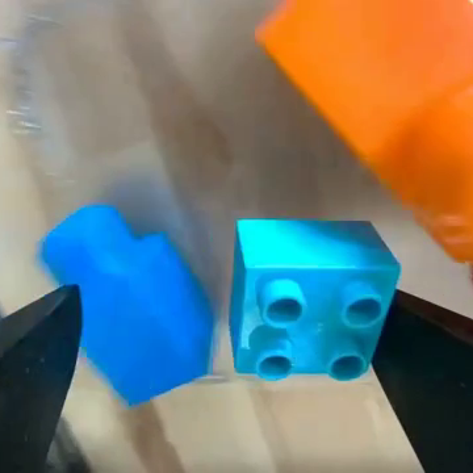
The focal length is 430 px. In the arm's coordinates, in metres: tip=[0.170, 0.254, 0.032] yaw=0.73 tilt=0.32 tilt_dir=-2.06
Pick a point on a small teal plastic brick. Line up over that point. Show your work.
Small teal plastic brick: at (315, 268)
Going straight down, the gripper lands at: (231, 307)
Error right in the image ≈ 0.019 m
Error up in the image ≈ 0.022 m
Image right, in the arm's axes = (cos(yaw), sin(yaw)) = (cos(0.73), sin(0.73)) = (0.745, 0.667)
Image up, in the arm's axes = (-sin(yaw), cos(yaw)) = (-0.667, 0.745)
Move = error right × image right + error up × image up = 0.019 × (0.745, 0.667) + 0.022 × (-0.667, 0.745) = (-0.001, 0.029) m
Goal = tip + move = (0.170, 0.254) + (-0.001, 0.029) = (0.169, 0.283) m
Length of the move = √((-0.001)² + 0.029²) = 0.029 m
Lined up to begin with (within 0.02 m)? 0.029 ≥ 0.02, so no
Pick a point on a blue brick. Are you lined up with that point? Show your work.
Blue brick: at (146, 334)
Going straight down, the gripper lands at: (231, 307)
Error right in the image ≈ -0.025 m
Error up in the image ≈ -0.018 m
Image right, in the arm's axes = (cos(yaw), sin(yaw)) = (cos(0.73), sin(0.73)) = (0.745, 0.667)
Image up, in the arm's axes = (-sin(yaw), cos(yaw)) = (-0.667, 0.745)
Move = error right × image right + error up × image up = -0.025 × (0.745, 0.667) + (-0.018) × (-0.667, 0.745) = (-0.007, -0.030) m
Goal = tip + move = (0.170, 0.254) + (-0.007, -0.030) = (0.163, 0.224) m
Length of the move = √((-0.007)² + (-0.030)²) = 0.031 m
Lined up (within 0.02 m)? 0.031 ≥ 0.02, so no
